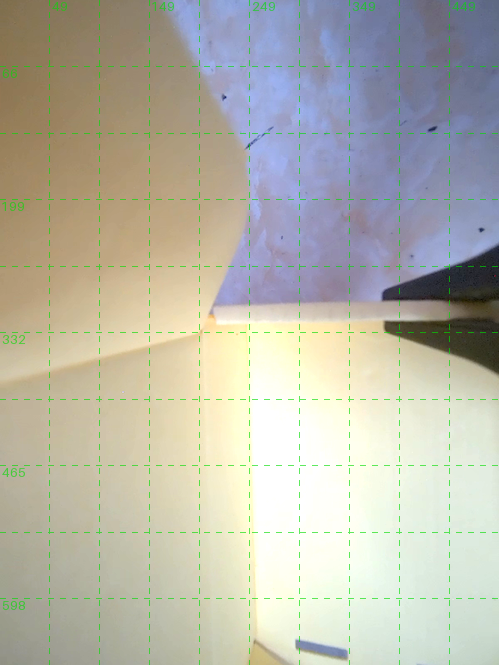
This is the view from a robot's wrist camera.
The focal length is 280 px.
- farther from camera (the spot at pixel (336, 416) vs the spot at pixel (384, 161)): spot at pixel (384, 161)
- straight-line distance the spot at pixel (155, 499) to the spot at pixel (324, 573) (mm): 115
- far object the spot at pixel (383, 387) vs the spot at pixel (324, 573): spot at pixel (324, 573)
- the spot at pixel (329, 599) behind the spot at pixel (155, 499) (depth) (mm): 72
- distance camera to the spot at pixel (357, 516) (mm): 129
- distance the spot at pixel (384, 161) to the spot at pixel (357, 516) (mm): 183
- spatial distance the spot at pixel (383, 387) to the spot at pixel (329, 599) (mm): 104
